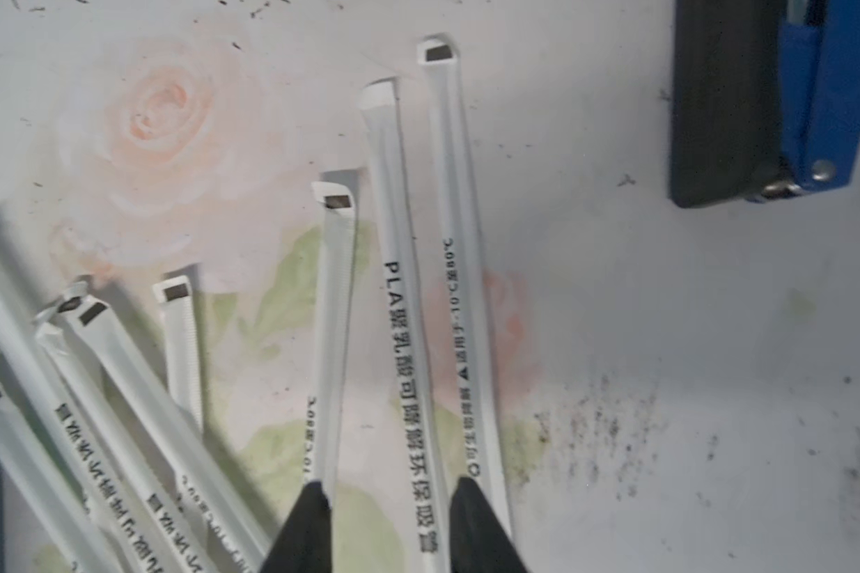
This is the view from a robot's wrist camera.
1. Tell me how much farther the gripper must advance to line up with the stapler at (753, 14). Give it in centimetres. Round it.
Roughly 10 centimetres ahead of the tips.
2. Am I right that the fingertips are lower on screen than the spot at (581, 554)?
No.
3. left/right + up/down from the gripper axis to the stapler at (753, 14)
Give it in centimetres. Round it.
Move 11 centimetres to the right and 8 centimetres up.
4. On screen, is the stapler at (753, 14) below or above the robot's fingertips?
The stapler at (753, 14) appears above the robot's fingertips in the picture.
